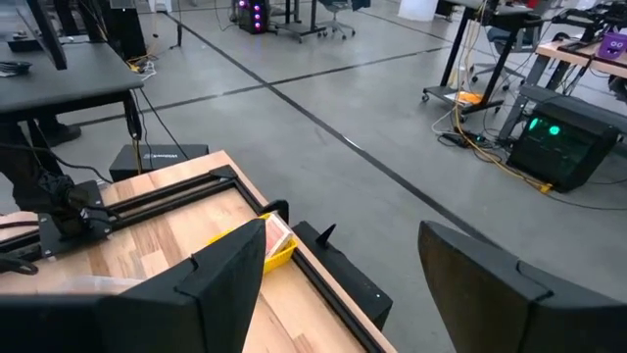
Between the point at x=469, y=24 and the point at x=394, y=223, which is at greater depth? Format: JSON
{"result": "point at x=469, y=24"}

Camera distance of the point at x=63, y=117 in feet? Format: JSON
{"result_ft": 9}

Say the depth of the point at x=456, y=162. In feet, please. Format: JSON
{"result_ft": 8}

Camera-to-point at x=17, y=92 range in feet? Format: JSON
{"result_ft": 3}

Guess how far the point at x=350, y=267 is from the lens. In feet, please. Format: JSON
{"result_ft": 4}

Guess how far the point at x=233, y=106 is from the lens. In feet, please. Format: JSON
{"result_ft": 10}

